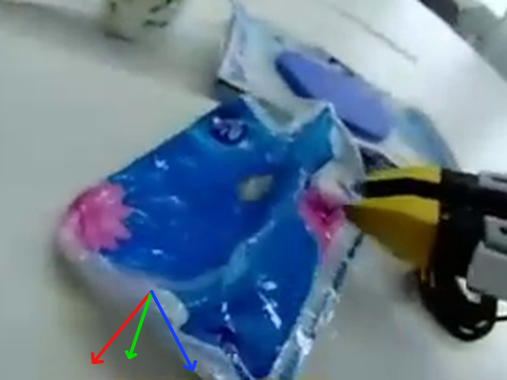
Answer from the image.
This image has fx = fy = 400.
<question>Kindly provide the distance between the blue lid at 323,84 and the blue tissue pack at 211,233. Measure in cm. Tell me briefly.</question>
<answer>17.2 cm or so.</answer>
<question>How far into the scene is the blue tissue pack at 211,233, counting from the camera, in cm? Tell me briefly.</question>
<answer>The camera is 16.1 cm from the blue tissue pack at 211,233.</answer>
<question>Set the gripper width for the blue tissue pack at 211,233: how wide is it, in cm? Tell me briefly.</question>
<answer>Approximately 11.1 cm.</answer>
